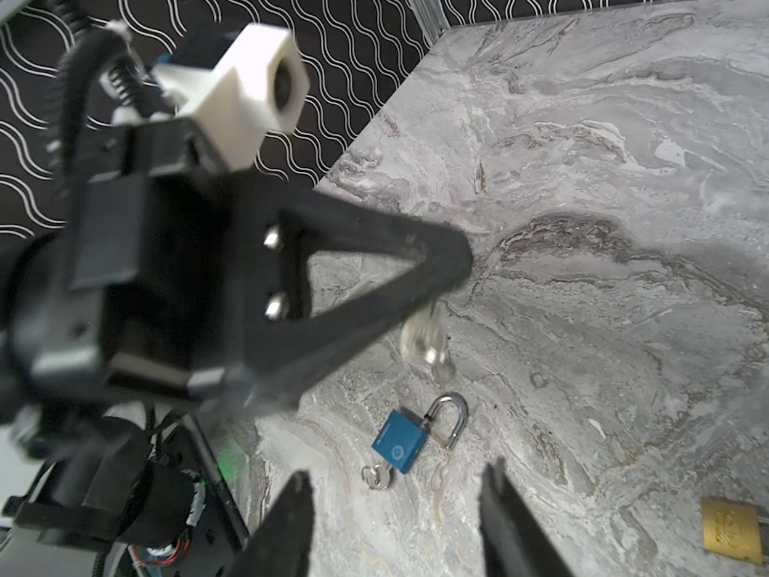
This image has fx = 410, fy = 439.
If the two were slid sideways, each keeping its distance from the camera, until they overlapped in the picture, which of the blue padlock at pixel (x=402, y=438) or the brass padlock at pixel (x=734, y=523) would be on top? the brass padlock
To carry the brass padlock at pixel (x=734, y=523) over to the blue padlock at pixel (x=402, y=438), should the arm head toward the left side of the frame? yes
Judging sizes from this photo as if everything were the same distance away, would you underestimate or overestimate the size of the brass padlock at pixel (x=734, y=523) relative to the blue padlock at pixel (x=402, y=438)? overestimate
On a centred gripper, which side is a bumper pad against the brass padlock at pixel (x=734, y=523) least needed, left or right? left
